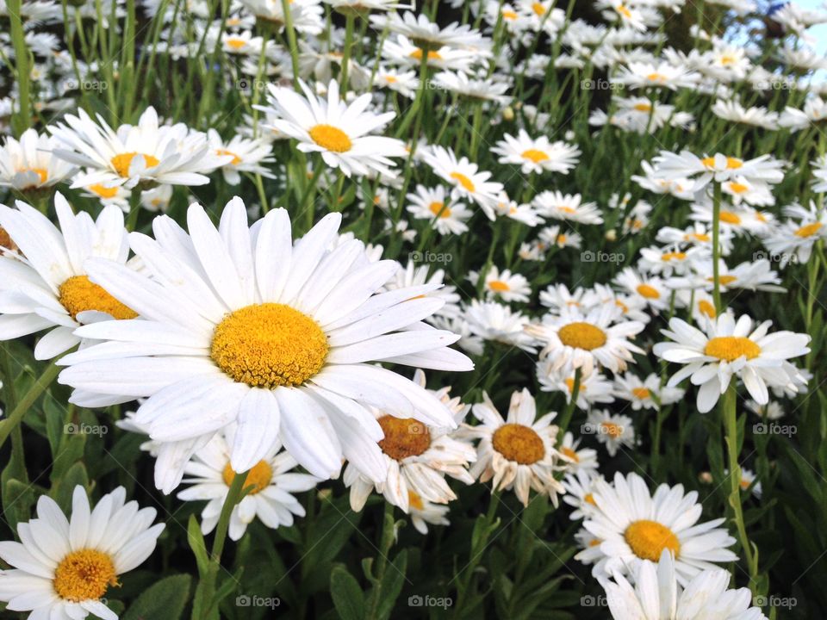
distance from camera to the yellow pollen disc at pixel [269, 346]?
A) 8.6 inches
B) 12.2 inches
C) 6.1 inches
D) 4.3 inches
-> A) 8.6 inches
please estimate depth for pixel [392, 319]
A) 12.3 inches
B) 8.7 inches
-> B) 8.7 inches
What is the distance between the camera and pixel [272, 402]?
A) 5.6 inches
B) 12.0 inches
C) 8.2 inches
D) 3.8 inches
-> C) 8.2 inches
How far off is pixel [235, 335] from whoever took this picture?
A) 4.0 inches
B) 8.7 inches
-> B) 8.7 inches
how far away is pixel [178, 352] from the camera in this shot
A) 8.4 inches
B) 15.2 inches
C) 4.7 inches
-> A) 8.4 inches
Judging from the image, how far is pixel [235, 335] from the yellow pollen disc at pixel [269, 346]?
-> 0.3 inches
